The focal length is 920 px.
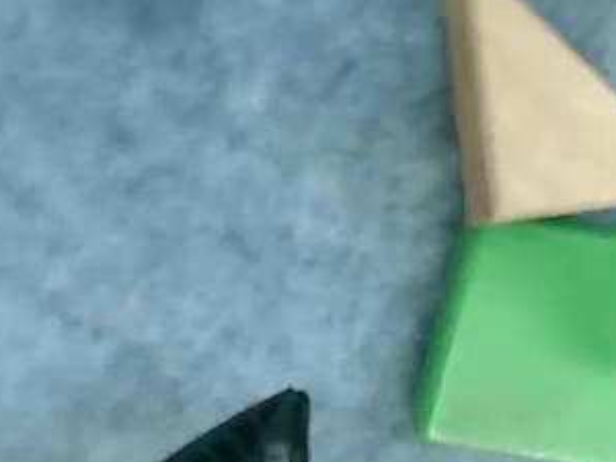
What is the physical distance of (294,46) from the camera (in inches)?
4.89

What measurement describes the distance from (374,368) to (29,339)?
5.0 centimetres

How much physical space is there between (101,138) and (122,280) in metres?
0.021

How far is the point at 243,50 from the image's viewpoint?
12.5 cm

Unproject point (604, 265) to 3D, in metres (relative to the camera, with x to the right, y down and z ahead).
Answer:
(0.040, 0.005, 0.124)

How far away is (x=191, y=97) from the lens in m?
0.127

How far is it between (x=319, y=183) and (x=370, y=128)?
1.1cm

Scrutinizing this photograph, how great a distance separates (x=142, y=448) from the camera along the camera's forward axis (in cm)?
14.2

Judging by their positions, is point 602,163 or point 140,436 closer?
point 602,163

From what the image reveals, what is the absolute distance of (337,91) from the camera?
0.126 meters

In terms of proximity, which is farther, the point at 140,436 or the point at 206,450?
the point at 140,436

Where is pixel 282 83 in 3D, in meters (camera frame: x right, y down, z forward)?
(-0.003, -0.020, 0.126)

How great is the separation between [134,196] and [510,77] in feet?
0.177

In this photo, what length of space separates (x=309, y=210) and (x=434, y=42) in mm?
29

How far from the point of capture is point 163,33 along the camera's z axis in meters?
0.124

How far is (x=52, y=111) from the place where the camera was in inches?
5.01

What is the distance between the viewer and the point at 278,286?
0.444ft

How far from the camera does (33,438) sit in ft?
0.464

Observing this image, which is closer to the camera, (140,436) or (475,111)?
(475,111)

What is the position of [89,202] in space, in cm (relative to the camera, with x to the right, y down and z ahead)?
(-3.0, -0.4, 13.1)
